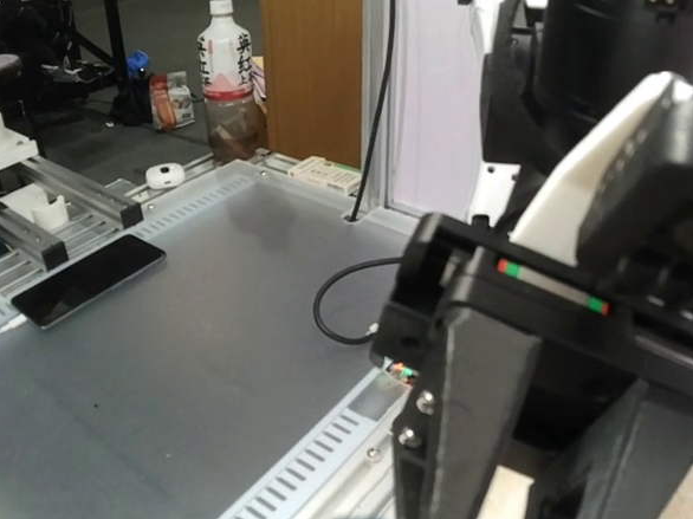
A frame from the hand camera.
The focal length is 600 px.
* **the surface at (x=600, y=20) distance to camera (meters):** 0.154
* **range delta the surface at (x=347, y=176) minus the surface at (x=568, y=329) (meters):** 0.656
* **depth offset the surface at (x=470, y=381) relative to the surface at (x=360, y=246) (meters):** -0.530
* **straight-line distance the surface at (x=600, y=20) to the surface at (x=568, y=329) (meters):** 0.088
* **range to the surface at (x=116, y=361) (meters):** 0.511
